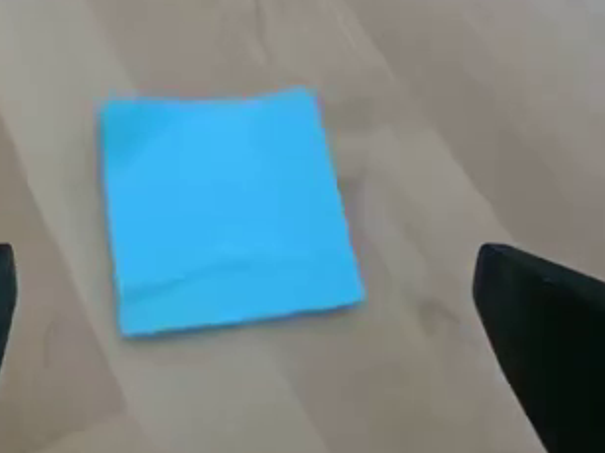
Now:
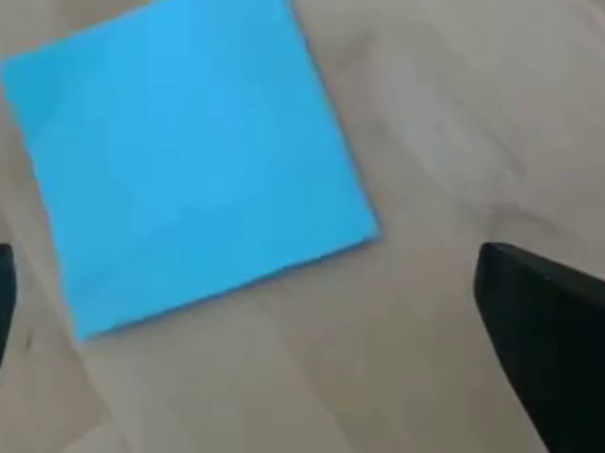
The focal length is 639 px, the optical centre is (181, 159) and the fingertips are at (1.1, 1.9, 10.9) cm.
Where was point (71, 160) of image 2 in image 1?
[140, 190]
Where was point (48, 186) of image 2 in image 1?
[113, 203]
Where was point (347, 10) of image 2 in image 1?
[351, 155]
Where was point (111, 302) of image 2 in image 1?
[157, 310]
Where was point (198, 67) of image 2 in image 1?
[255, 158]
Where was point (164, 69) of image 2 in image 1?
[229, 151]
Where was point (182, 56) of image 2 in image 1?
[244, 146]
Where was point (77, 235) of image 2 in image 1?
[135, 248]
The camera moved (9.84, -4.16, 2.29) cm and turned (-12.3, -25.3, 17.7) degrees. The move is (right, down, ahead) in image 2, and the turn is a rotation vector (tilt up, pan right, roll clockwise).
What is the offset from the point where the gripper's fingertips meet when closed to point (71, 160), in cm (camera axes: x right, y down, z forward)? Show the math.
Same point in image 1: (140, 190)
Lens distortion: small
Corrected for the turn = (140, 190) rotated by (12.3, 25.3, -17.7) degrees = (422, 14)
Shift in x = 422 - 71 = 351 px
Pixels from centre = 422 - 181 = 241 px
Depth = (focal length * move right - pixels from centre * move ahead) / shift = (639 * 9.84 - 241 * 2.29) / 351 = (6287.76 - 551.89) / 351 = 5735.87 / 351 = 16.3 cm
Right of the camera = (x - centre x) * depth / focal length = (71 - 181) * 16.3 / 639 = -2.8 cm
Down from the camera = (y - centre y) * depth / focal length = (160 - 159) * 16.3 / 639 = 0.0 cm
Offset = (right, down, depth) - fingertips = (-2.8, 0.0, 16.3) - (1.1, 1.9, 10.9) = (-3.9, -1.9, 5.4) cm
Between the fingers? no
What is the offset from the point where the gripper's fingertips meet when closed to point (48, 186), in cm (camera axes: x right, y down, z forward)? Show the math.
Same point in image 1: (113, 203)
Lens distortion: small
Corrected for the turn = (113, 203) rotated by (12.3, 25.3, -17.7) degrees = (396, 37)
Shift in x = 396 - 48 = 348 px
Pixels from centre = 396 - 181 = 215 px
Depth = (focal length * move right - pixels from centre * move ahead) / shift = (639 * 9.84 - 215 * 2.29) / 348 = (6287.76 - 492.35) / 348 = 5795.41 / 348 = 16.7 cm
Right of the camera = (x - centre x) * depth / focal length = (48 - 181) * 16.7 / 639 = -3.5 cm
Down from the camera = (y - centre y) * depth / focal length = (186 - 159) * 16.7 / 639 = 0.7 cm
Offset = (right, down, depth) - fingertips = (-3.5, 0.7, 16.7) - (1.1, 1.9, 10.9) = (-4.6, -1.2, 5.8) cm
Between the fingers? no
